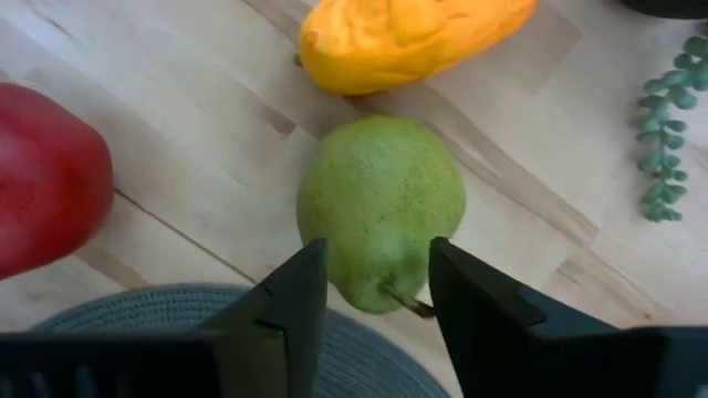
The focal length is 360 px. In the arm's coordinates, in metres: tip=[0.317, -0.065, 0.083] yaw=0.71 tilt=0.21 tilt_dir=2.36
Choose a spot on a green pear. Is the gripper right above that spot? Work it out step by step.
Green pear: pixel (382, 210)
Spot straight below the gripper: (384, 243)
Error right in the picture ≈ -0.001 m
Error up in the picture ≈ 0.010 m
Picture right, in the arm's axes = (cos(yaw), sin(yaw)) = (cos(0.71), sin(0.71)) = (0.758, 0.652)
Picture up, in the arm's axes = (-sin(yaw), cos(yaw)) = (-0.652, 0.758)
Move = error right × picture right + error up × picture up = -0.001 × (0.758, 0.652) + 0.010 × (-0.652, 0.758) = (-0.007, 0.007) m
Target = tip + move = (0.317, -0.065) + (-0.007, 0.007) = (0.310, -0.058) m
Distance to move = √((-0.007)² + 0.007²) = 0.010 m
Lined up (within 0.02 m)? 0.010 < 0.02, so yes
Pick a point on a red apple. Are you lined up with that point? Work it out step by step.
Red apple: pixel (49, 177)
Spot straight below the gripper: (384, 243)
Error right in the picture ≈ -0.126 m
Error up in the picture ≈ 0.022 m
Picture right, in the arm's axes = (cos(yaw), sin(yaw)) = (cos(0.71), sin(0.71)) = (0.758, 0.652)
Picture up, in the arm's axes = (-sin(yaw), cos(yaw)) = (-0.652, 0.758)
Move = error right × picture right + error up × picture up = -0.126 × (0.758, 0.652) + 0.022 × (-0.652, 0.758) = (-0.110, -0.065) m
Target = tip + move = (0.317, -0.065) + (-0.110, -0.065) = (0.207, -0.130) m
Distance to move = √((-0.110)² + (-0.065)²) = 0.128 m
Lined up (within 0.02 m)? 0.128 ≥ 0.02, so no
